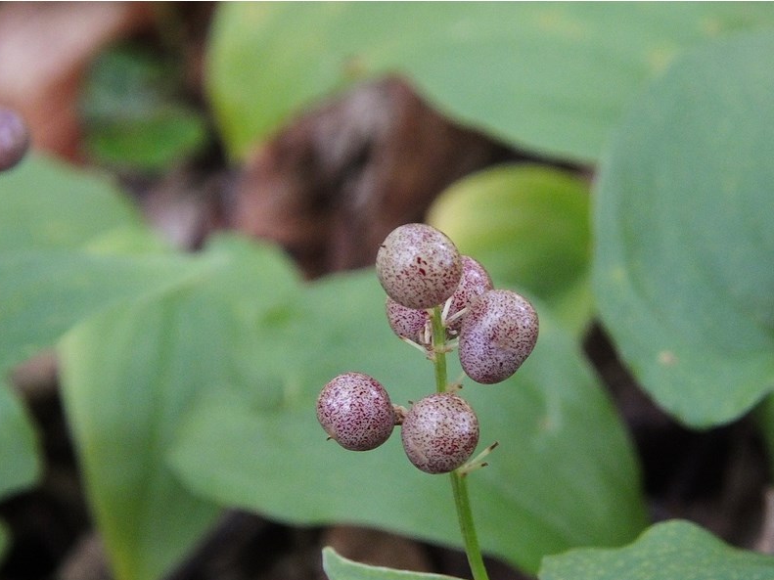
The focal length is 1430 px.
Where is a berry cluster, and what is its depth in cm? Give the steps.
Location: (412, 318)
Edges: (404, 449), (468, 258)
Span in the image = √((468 - 404)² + (449 - 258)²) = 201 px
Physical span ≈ 1.2 cm
Distance = focal length · physical span / span in the image = 1430 · 1.2 / 201 = 8.5 cm
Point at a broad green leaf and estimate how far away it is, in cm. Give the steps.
Location: (380, 487)
Edges: (199, 403), (637, 479)
Span in the image = √((637 - 199)² + (479 - 403)²) = 445 px
Physical span ≈ 4.2 cm
Distance = focal length · physical span / span in the image = 1430 · 4.2 / 445 = 13.5 cm
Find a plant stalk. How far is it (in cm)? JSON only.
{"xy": [462, 487], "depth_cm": 9.1}
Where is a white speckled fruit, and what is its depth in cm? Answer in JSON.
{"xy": [497, 335], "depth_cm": 8.4}
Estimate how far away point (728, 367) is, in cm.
12.8
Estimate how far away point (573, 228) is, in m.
0.179
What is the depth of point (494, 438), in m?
0.132
